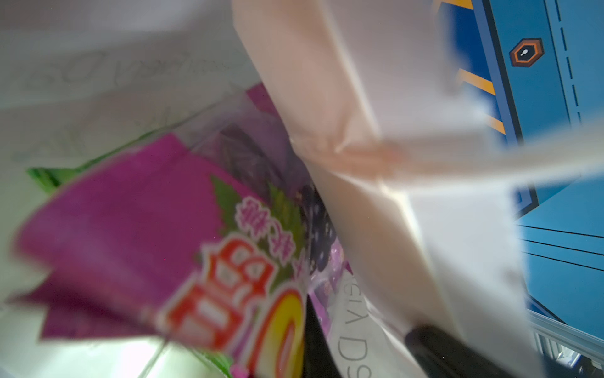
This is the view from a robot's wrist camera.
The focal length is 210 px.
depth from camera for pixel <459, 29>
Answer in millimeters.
~455 mm

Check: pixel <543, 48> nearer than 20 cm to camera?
nope

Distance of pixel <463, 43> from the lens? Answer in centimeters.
~45.8 cm

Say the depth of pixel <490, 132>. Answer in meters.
~0.480 m

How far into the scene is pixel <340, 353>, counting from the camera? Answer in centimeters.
~26.1 cm

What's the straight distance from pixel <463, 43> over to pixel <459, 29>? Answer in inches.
~1.2 in

